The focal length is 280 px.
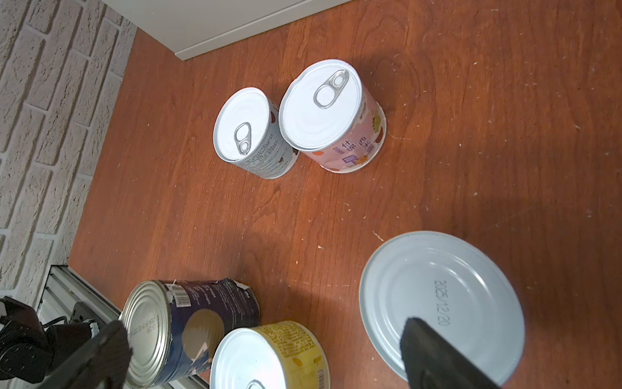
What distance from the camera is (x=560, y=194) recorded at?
20.3 cm

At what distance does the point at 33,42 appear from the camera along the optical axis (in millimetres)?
518

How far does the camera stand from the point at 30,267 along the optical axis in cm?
56.1

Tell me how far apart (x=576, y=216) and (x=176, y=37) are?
50.0 centimetres

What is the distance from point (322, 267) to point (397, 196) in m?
0.09

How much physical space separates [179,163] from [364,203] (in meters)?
0.30

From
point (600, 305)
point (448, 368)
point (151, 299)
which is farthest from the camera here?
point (151, 299)

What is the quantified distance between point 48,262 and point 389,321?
78.7 cm

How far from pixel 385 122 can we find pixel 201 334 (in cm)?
22.7

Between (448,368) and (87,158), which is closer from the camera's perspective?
(448,368)

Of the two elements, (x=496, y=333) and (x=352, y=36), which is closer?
(x=496, y=333)

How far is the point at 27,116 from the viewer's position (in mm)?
524

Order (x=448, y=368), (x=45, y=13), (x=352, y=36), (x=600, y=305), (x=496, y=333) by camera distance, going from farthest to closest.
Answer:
(x=45, y=13) → (x=352, y=36) → (x=600, y=305) → (x=496, y=333) → (x=448, y=368)

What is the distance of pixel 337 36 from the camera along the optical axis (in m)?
0.31

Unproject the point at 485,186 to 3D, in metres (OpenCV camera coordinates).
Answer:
(0.119, -0.006, 0.222)

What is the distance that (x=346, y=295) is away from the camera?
0.25m

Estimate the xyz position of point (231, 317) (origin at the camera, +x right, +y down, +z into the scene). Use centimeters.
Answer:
(-7.2, 10.2, 25.2)

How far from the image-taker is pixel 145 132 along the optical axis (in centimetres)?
49.8

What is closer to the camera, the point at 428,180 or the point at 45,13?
the point at 428,180

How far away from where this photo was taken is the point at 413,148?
0.25m

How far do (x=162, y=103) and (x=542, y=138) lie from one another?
0.53 m

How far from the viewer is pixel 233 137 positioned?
0.909 ft

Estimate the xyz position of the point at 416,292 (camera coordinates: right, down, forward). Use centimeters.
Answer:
(5.6, 5.0, 17.3)
